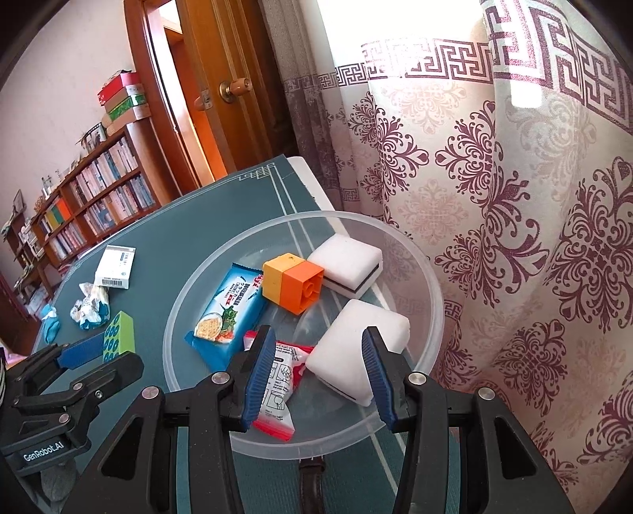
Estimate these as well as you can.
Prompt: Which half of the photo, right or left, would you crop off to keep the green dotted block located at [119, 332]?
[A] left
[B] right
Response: [B] right

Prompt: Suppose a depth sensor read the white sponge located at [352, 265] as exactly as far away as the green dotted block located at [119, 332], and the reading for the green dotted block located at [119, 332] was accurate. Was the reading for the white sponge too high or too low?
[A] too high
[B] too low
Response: [B] too low

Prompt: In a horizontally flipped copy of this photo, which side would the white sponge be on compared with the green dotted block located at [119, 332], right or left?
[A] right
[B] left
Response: [B] left

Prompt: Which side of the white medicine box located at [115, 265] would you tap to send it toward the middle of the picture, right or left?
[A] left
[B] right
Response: [A] left

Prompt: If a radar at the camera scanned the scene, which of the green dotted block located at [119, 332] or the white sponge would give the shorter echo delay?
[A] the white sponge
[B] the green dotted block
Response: [B] the green dotted block

